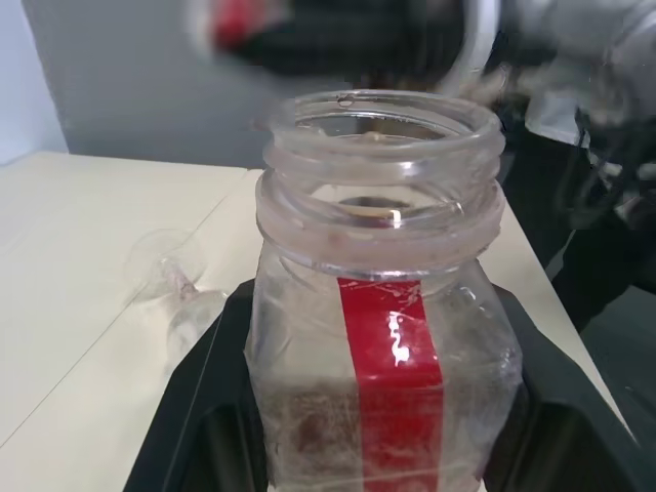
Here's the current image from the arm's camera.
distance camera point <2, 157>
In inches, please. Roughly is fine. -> 25
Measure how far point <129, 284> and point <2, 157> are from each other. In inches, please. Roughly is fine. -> 19
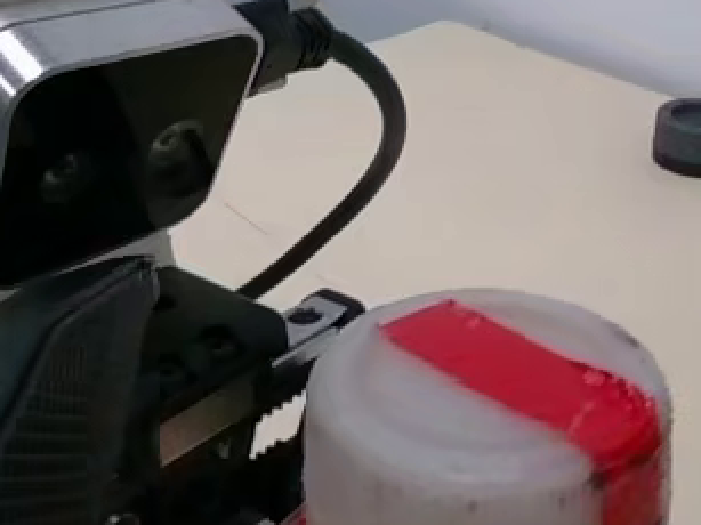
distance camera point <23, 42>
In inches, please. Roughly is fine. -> 4
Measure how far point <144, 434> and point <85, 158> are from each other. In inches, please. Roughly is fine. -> 2
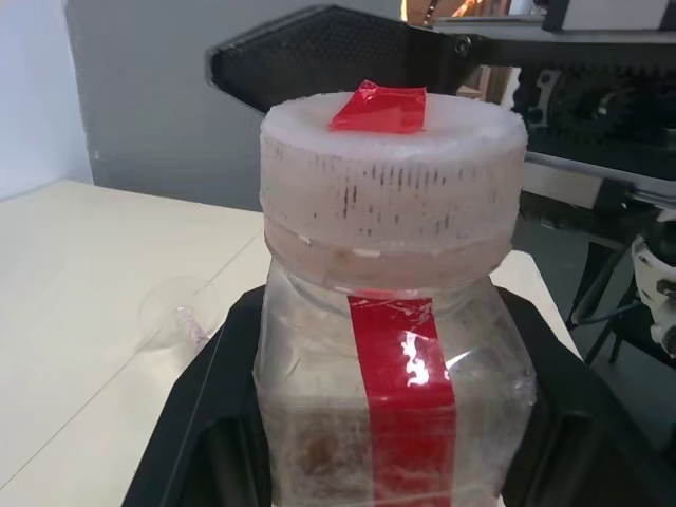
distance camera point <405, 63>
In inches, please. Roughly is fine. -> 4
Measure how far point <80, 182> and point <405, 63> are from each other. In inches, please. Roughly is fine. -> 32
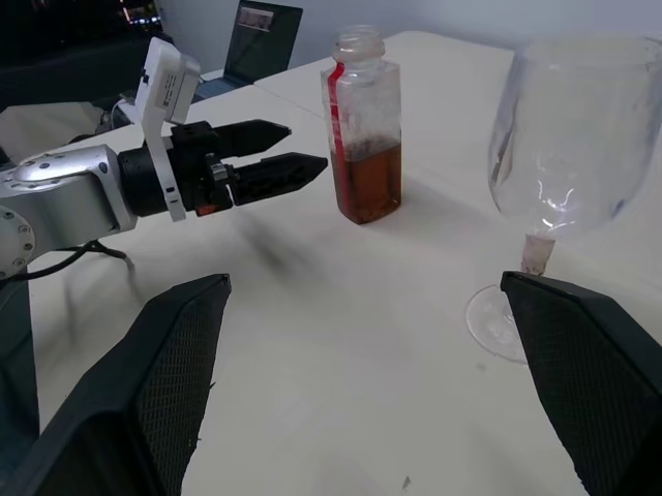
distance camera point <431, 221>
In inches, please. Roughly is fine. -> 14
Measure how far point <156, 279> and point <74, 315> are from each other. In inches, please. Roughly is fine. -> 3
